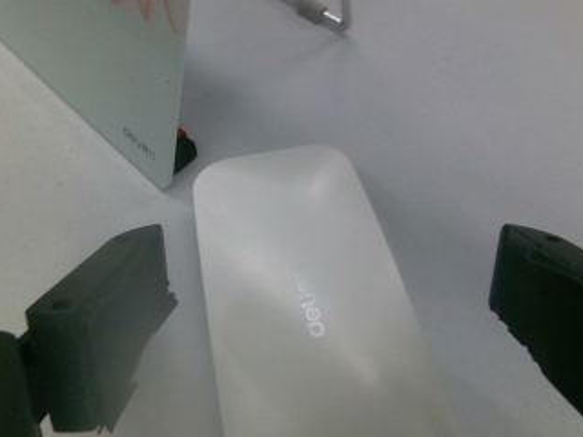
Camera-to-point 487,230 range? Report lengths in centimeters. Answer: 16.6 centimetres
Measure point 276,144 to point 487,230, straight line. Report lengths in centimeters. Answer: 10.0 centimetres
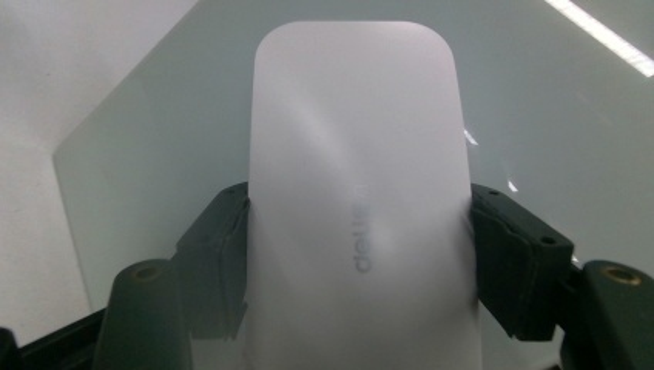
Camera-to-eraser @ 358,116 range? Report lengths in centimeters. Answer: 9.1 centimetres
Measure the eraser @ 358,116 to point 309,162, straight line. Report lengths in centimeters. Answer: 1.9 centimetres
